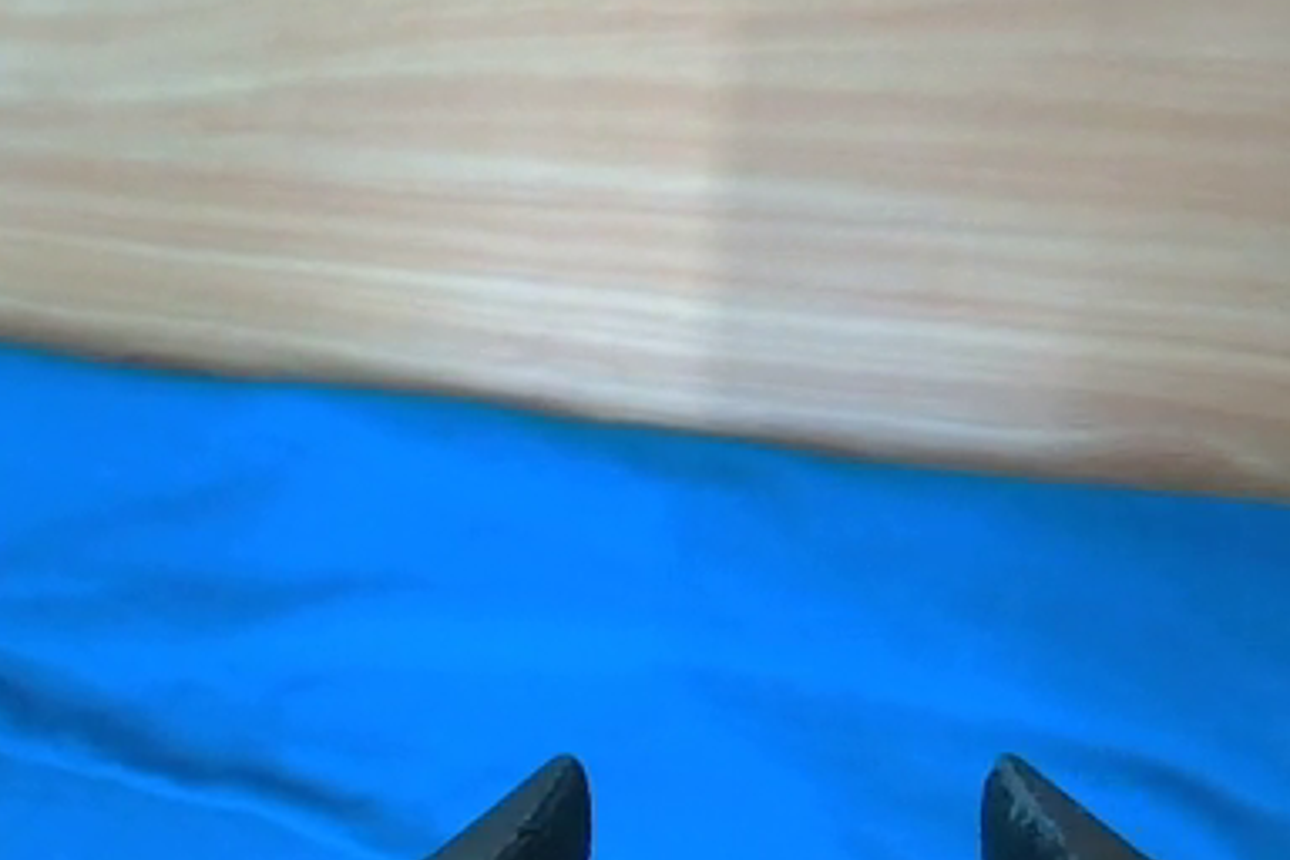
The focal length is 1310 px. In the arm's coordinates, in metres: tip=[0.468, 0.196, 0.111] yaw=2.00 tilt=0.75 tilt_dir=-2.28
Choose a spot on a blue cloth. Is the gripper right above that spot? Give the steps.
Blue cloth: pixel (129, 660)
Spot straight below the gripper: (973, 635)
Gap right in the picture ≈ -0.197 m
Gap up in the picture ≈ -0.020 m
Picture right, in the arm's axes = (cos(yaw), sin(yaw)) = (cos(2.00), sin(2.00)) = (-0.416, 0.909)
Picture up, in the arm's axes = (-sin(yaw), cos(yaw)) = (-0.909, -0.416)
Move = gap right × picture right + gap up × picture up = -0.197 × (-0.416, 0.909) + (-0.020) × (-0.909, -0.416) = (0.100, -0.171) m
Target = tip + move = (0.468, 0.196) + (0.100, -0.171) = (0.568, 0.025) m
Distance to move = √(0.100² + (-0.171)²) = 0.198 m
Lined up (within 0.02 m)? 0.198 ≥ 0.02, so no
